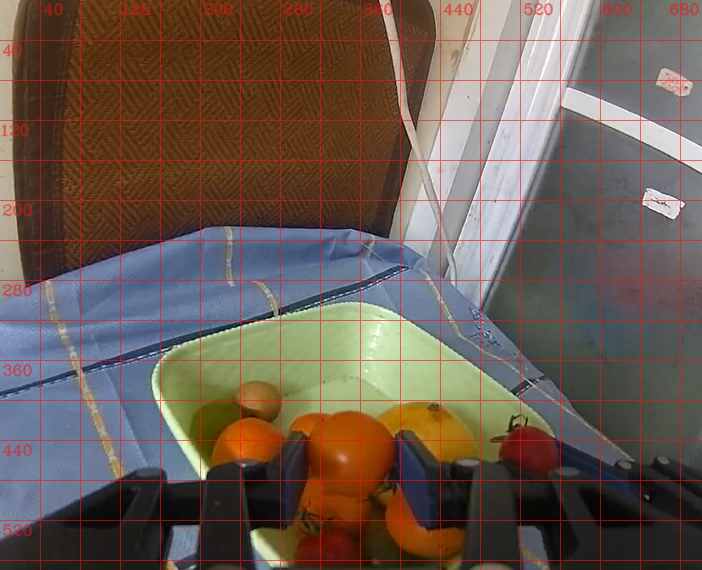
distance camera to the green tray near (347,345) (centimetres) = 30.0
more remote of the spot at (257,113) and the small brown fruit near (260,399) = spot at (257,113)
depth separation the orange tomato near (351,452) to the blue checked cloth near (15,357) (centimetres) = 10.6
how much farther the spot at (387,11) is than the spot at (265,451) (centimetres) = 6.9
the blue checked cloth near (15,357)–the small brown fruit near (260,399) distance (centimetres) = 17.7
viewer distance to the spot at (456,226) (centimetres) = 51.9
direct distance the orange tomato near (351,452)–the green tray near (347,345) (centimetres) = 17.0
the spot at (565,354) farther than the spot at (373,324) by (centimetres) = 14.6
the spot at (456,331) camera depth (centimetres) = 40.3
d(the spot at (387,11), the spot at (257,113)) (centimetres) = 13.4
